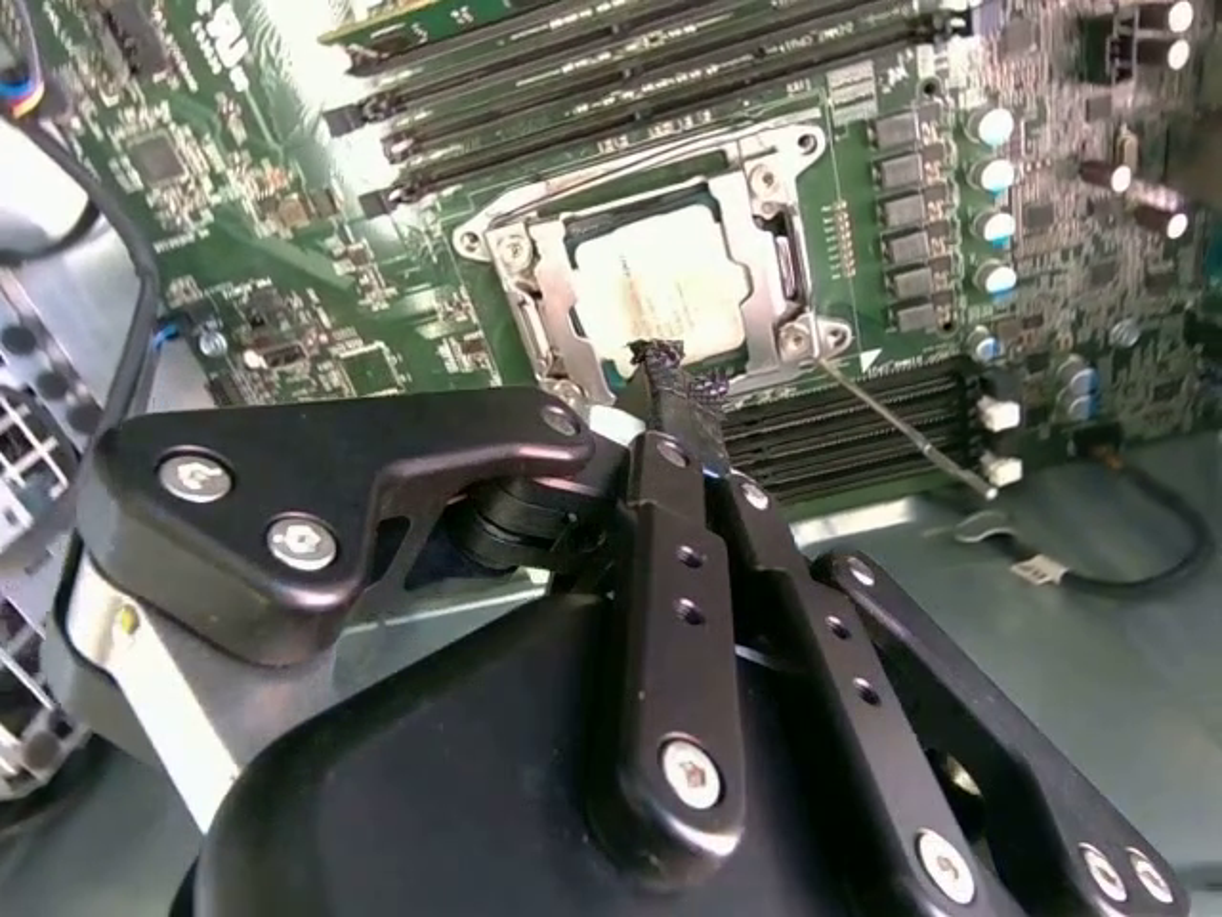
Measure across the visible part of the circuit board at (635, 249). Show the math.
True span ≈ 29.3 cm
Edges: (157, 249), (1201, 249)
Apparent span = 1201 - 157 = 1044 px
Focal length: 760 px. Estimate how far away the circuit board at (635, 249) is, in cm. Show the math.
Distance = focal length · true span / apparent span = 760 · 29.3 / 1044 = 21.3 cm
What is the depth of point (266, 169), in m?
0.204
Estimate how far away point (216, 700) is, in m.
0.065
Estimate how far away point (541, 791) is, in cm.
6.3
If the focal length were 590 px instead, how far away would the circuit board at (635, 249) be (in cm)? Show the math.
Distance = focal length · true span / apparent span = 590 · 29.3 / 1044 = 16.6 cm
